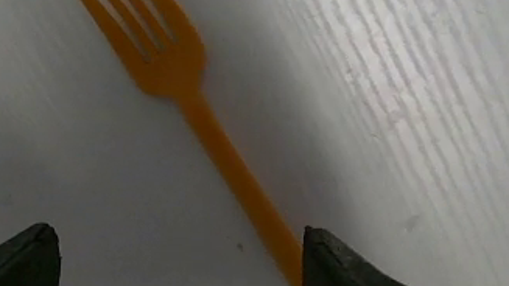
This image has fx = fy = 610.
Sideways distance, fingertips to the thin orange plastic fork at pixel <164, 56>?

Left: 0.5 cm.

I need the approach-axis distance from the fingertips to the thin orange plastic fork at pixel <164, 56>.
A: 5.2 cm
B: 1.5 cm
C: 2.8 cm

A

